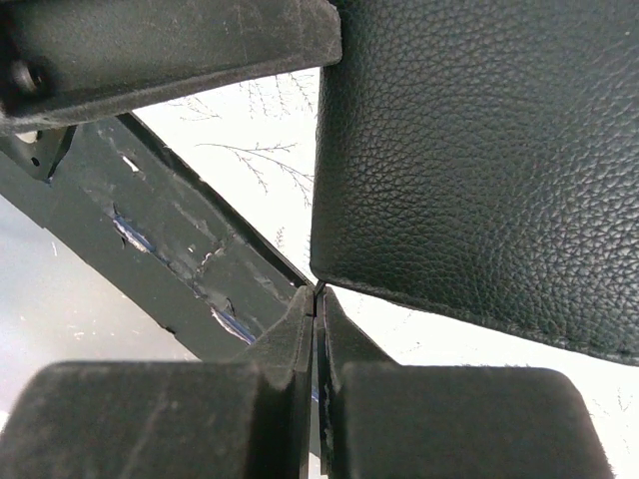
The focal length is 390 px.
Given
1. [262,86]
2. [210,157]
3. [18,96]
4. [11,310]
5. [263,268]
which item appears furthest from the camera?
[11,310]

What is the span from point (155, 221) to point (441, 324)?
19.1 cm

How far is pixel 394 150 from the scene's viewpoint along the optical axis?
9.7cm

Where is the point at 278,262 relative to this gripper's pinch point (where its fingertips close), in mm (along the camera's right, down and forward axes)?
(-25, -7, 95)

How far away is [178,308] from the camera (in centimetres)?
28.8

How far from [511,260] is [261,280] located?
0.599ft

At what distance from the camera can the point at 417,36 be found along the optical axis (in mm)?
91

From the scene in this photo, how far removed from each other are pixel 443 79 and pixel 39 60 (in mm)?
89

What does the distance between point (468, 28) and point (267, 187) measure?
144mm

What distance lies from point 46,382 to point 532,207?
9.5cm

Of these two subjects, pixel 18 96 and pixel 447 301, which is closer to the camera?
pixel 18 96

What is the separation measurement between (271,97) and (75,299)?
25.0cm

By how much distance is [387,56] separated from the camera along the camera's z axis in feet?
0.310

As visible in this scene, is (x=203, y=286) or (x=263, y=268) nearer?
(x=263, y=268)

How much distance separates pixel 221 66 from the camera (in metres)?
0.094

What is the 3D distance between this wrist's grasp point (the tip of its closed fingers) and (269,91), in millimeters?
103

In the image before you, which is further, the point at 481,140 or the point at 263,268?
the point at 263,268

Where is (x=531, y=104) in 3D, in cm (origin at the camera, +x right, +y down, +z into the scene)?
(4.6, -3.1, 8.5)

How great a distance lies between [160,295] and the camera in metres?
0.286

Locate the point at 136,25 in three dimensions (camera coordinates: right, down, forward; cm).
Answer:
(-4.1, -4.8, 8.6)

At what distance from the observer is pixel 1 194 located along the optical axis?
0.926 ft

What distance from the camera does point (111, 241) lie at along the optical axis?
273 mm

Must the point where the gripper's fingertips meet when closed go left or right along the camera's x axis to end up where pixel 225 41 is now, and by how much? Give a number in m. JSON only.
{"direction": "left", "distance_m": 0.021}

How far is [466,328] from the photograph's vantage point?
0.224 m

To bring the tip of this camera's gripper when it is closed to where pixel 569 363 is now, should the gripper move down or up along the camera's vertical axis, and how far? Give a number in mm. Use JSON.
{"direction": "down", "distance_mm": 48}

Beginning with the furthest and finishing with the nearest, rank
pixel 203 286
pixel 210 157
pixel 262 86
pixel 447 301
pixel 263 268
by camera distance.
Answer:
pixel 203 286, pixel 263 268, pixel 210 157, pixel 262 86, pixel 447 301

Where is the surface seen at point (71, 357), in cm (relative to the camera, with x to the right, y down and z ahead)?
(-23.7, 10.8, 37.0)
